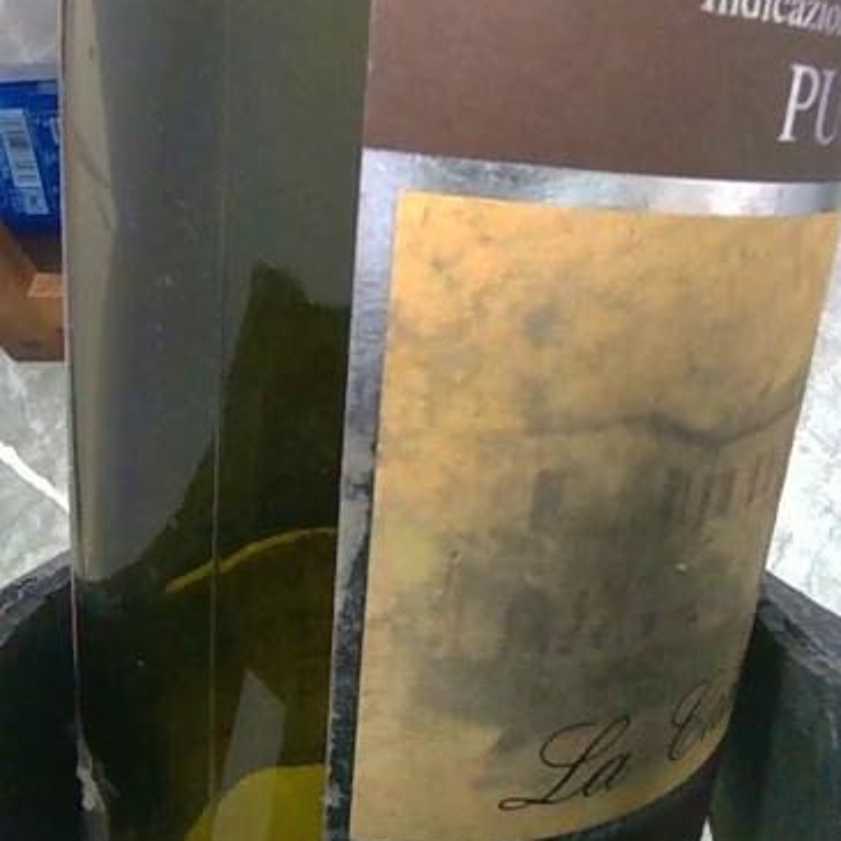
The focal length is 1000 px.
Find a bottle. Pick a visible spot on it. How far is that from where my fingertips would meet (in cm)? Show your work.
Where the fingertips would meet: pixel (417, 551), depth ≈ 14.9 cm
Bottle: pixel (464, 104), depth ≈ 6.6 cm
Forward = object depth − fingertip depth = 6.6 − 14.9 = -8.3 cm
Right of the fingertips ≈ 0.6 cm
Down from the fingertips ≈ -3.9 cm
Total distance = √(forward² + right² + down²) = √((-8.3)² + 0.6² + (-3.9)²) = 9.2 cm
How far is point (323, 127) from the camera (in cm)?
6.9
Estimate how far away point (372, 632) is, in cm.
7.8
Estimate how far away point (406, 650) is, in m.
0.078
